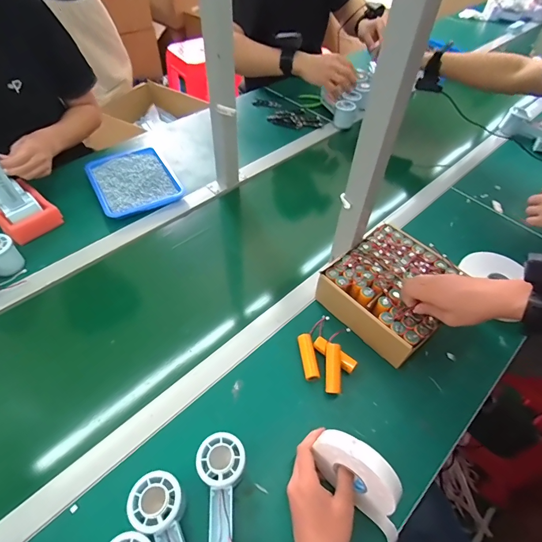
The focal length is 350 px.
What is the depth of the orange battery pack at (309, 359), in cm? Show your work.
Endpoints: (303, 333), (313, 379)
Physical size ≈ 7.4 cm
Apparent size = √((313 - 303)² + (379 - 333)²) = 47 px
Depth = focal length · physical size / apparent size = 350 · 7.4 / 47 = 55.1 cm
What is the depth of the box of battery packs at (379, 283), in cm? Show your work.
Endpoints: (344, 254), (434, 332)
Physical size ≈ 20.6 cm
Apparent size = √((434 - 344)² + (332 - 254)²) = 119 px
Depth = focal length · physical size / apparent size = 350 · 20.6 / 119 = 60.6 cm
